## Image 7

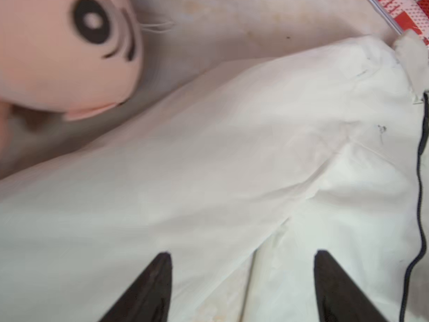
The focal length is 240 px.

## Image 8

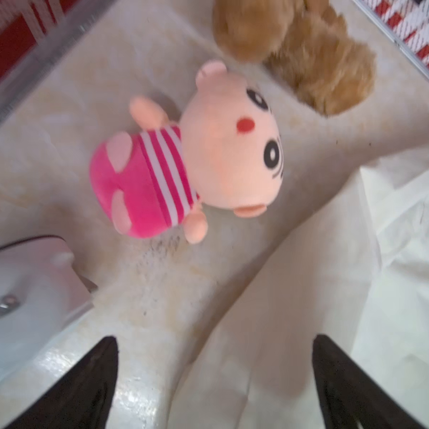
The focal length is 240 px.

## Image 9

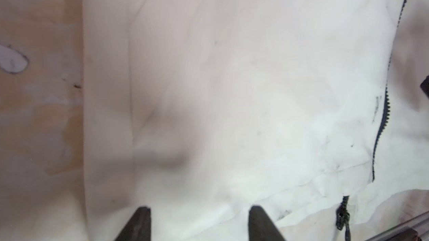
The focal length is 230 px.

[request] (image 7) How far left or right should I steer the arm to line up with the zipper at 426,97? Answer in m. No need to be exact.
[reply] 0.31 right
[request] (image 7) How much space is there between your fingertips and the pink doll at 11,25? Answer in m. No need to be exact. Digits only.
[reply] 0.15
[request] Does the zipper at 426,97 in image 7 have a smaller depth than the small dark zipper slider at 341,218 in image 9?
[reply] No.
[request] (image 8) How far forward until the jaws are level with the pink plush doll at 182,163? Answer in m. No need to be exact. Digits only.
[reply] 0.13
